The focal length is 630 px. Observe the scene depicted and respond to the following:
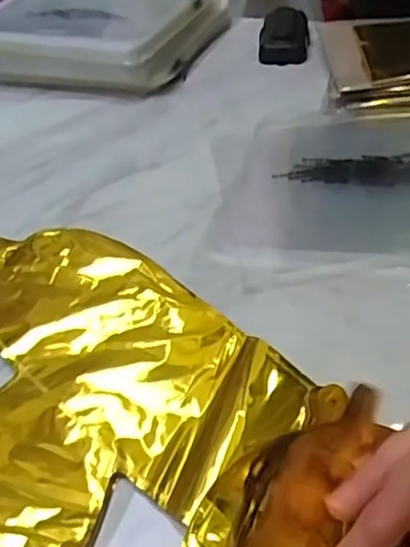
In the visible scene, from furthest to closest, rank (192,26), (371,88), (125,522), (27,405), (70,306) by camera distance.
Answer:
(192,26) > (371,88) > (70,306) > (27,405) > (125,522)

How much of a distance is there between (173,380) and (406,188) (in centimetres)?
24.0

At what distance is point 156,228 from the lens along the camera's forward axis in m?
0.464

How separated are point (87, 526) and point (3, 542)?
0.118 ft

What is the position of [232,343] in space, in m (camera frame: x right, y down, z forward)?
(0.016, 0.040, 0.360)

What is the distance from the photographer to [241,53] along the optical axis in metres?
0.682

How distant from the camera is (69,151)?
55.8 centimetres

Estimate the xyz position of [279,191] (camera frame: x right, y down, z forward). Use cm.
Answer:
(5.8, -6.4, 48.4)

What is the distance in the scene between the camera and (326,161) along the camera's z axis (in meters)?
0.501

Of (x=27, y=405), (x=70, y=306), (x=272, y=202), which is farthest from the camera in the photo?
(x=272, y=202)

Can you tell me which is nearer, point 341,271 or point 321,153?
point 341,271

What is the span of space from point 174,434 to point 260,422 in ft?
0.150

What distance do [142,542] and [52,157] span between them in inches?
14.34

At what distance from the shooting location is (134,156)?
54.5 cm

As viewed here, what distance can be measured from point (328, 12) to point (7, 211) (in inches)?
31.83

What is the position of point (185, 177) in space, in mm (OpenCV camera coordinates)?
(-15, -78, 512)

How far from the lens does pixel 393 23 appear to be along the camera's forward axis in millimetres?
642

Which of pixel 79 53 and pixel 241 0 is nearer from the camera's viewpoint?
pixel 79 53

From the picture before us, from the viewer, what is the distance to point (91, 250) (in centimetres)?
43.0

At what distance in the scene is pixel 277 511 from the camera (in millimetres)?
246

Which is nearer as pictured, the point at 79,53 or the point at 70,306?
the point at 70,306

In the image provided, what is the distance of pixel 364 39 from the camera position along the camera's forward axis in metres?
0.623

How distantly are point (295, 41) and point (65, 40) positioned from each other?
23.2 centimetres
